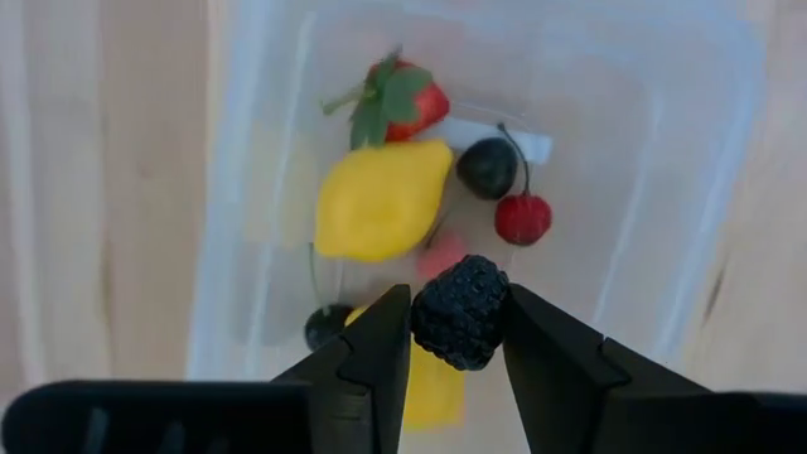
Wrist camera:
**If the photo is cropped starting at the lower edge, would the blackberry be removed before the strawberry at [400, 98]?**
yes

**If crop_x is updated from the red cherry at [521, 218]'s center x to the yellow lemon's center x, does the crop move toward the left or right?**
left

**Suppose you list the objects from nearest to farthest relative to the camera. Is the blackberry listed later than the strawberry at [400, 98]?**
no

**For a time-of-flight sensor at the lens, would the blackberry or the red cherry at [521, 218] return its echo later? Answer the red cherry at [521, 218] or the blackberry.**
the red cherry

**If the photo were flipped upside down, which of the blackberry or the strawberry at [400, 98] would end up nearer the top edge?**
the blackberry

**With the origin at the red cherry at [521, 218] and x increasing to the right in the image, is the yellow lemon's x coordinate positive or negative?**
negative

